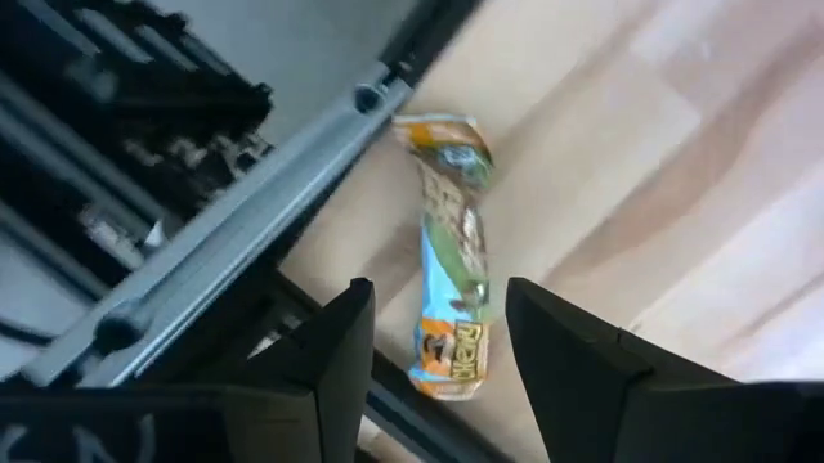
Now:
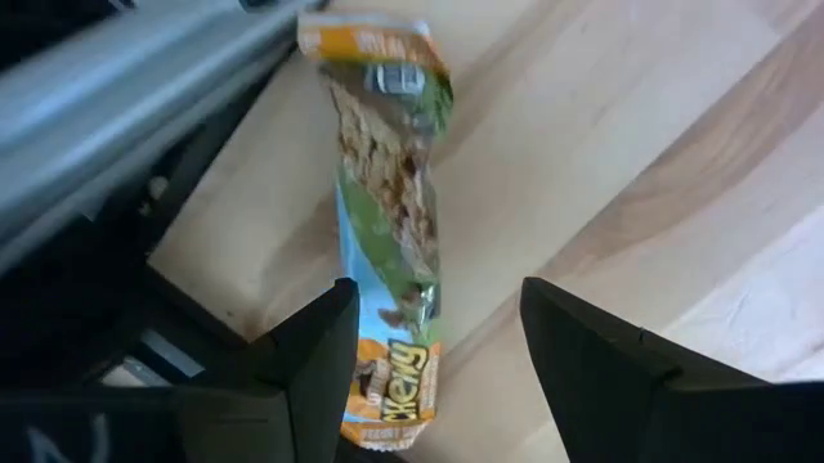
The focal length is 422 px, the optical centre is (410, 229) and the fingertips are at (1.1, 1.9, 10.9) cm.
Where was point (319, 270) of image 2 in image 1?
[397, 272]
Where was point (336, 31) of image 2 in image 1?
[418, 126]
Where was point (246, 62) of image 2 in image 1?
[354, 148]
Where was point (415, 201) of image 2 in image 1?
[471, 228]
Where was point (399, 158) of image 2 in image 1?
[461, 204]
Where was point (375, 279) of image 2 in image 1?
[446, 279]
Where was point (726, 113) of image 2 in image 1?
[672, 169]
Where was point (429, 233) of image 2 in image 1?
[480, 248]
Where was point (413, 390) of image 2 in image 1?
[473, 354]
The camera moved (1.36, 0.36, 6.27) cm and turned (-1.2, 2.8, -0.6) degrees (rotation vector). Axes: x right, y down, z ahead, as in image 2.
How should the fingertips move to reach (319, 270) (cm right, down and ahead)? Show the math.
Match in image 1: (397, 272)
Lens distortion: small
With the camera's turn undone = (397, 272) rotated by (1.2, -2.8, 0.6) degrees = (376, 263)
Parallax in x = 376 − 319 = 57 px
Pixels from centre = 376 − 410 = -34 px
Depth = (focal length × move right − pixels from centre × move ahead) ÷ parallax = (422 × 1.36 − (-34) × 6.27) ÷ 57 = (573.92 − (-213.18)) ÷ 57 = 787.1 ÷ 57 = 13.8 cm
Right of the camera = (x − centre x) × depth ÷ focal length = (319 − 410) × 13.8 ÷ 422 = -3.0 cm
Down from the camera = (y − centre y) × depth ÷ focal length = (270 − 229) × 13.8 ÷ 422 = 1.3 cm
Offset = (right, down, depth) − fingertips = (-3.0, 1.3, 13.8) − (1.1, 1.9, 10.9) = (-4.1, -0.6, 2.9) cm
Is that point where the fingertips would close? no
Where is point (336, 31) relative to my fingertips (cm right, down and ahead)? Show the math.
Match in image 1: (418, 126)
Lens distortion: small
With the camera's turn undone = (418, 126) rotated by (1.2, -2.8, 0.6) degrees = (398, 117)
Parallax in y = 117 − 31 = 86 px
Pixels from centre = 117 − 229 = -112 px
Depth = (focal length × move down − pixels from centre × move ahead) ÷ parallax = (422 × 0.36 − (-112) × 6.27) ÷ 86 = (151.92 − (-702.24)) ÷ 86 = 854.16 ÷ 86 = 9.9 cm
Right of the camera = (x − centre x) × depth ÷ focal length = (336 − 410) × 9.9 ÷ 422 = -1.7 cm
Down from the camera = (y − centre y) × depth ÷ focal length = (31 − 229) × 9.9 ÷ 422 = -4.6 cm
Offset = (right, down, depth) − fingertips = (-1.7, -4.6, 9.9) − (1.1, 1.9, 10.9) = (-2.8, -6.5, -1.0) cm
Is that point where the fingertips would close? no
